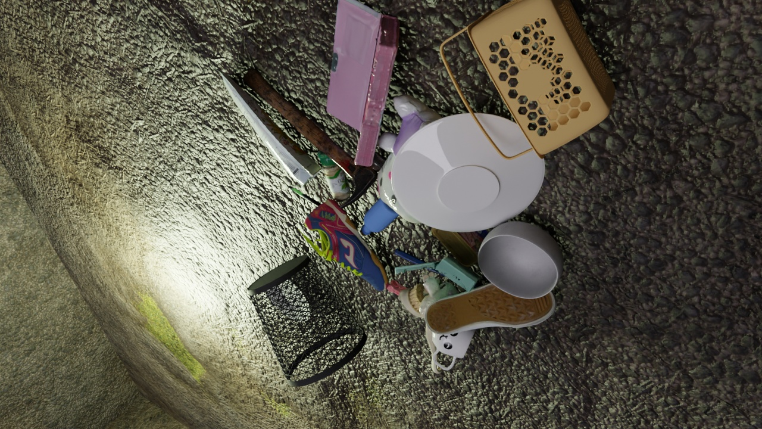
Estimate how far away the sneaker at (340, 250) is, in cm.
112.1
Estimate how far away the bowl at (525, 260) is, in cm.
88.4
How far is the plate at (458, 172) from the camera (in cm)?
81.6
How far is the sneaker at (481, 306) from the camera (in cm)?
98.4
